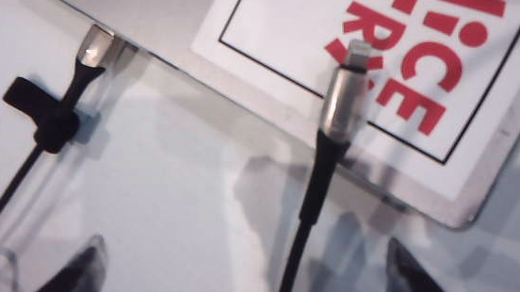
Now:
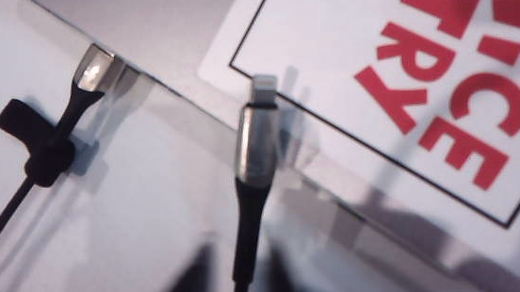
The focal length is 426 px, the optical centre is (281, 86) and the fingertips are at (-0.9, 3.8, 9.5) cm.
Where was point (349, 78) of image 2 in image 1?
[320, 49]
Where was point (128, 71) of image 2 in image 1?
[126, 48]
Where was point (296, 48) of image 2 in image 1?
[276, 25]
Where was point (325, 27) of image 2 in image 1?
[300, 7]
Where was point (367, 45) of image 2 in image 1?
[335, 21]
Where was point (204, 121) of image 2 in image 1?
[198, 91]
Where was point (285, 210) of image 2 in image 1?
[266, 162]
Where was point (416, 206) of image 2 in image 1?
[374, 151]
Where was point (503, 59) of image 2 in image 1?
[443, 30]
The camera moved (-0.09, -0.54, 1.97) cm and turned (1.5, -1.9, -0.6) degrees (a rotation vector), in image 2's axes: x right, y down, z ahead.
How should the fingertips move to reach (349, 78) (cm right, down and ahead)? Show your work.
Same point in image 1: (320, 49)
Lens distortion: small
Corrected for the turn = (320, 49) rotated by (-1.5, 1.9, 0.6) degrees = (335, 61)
Parallax in y = 61 - 78 = -17 px
Pixels from centre = 61 - 86 = -25 px
Depth = (focal length * move down - pixels from centre * move ahead) / parallax = (426 * (-0.54) - (-25) * 1.97) / (-17) = (-230.04 - (-49.25)) / (-17) = -180.79 / (-17) = 10.6 cm
Right of the camera = (x - centre x) * depth / focal length = (349 - 281) * 10.6 / 426 = 1.7 cm
Down from the camera = (y - centre y) * depth / focal length = (78 - 86) * 10.6 / 426 = -0.2 cm
Offset = (right, down, depth) - fingertips = (1.7, -0.2, 10.6) - (-0.9, 3.8, 9.5) = (2.6, -4.0, 1.1) cm
Between the fingers? no
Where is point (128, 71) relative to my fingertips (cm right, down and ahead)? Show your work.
Same point in image 1: (126, 48)
Lens distortion: small
Corrected for the turn = (126, 48) rotated by (-1.5, 1.9, 0.6) degrees = (142, 58)
Parallax in x = 142 - 128 = 14 px
Pixels from centre = 142 - 281 = -139 px
Depth = (focal length * move right - pixels from centre * move ahead) / parallax = (426 * (-0.09) - (-139) * 1.97) / 14 = (-38.34 - (-273.83)) / 14 = 235.49 / 14 = 16.8 cm
Right of the camera = (x - centre x) * depth / focal length = (128 - 281) * 16.8 / 426 = -6.0 cm
Down from the camera = (y - centre y) * depth / focal length = (71 - 86) * 16.8 / 426 = -0.6 cm
Offset = (right, down, depth) - fingertips = (-6.0, -0.6, 16.8) - (-0.9, 3.8, 9.5) = (-5.1, -4.4, 7.3) cm
Between the fingers? no
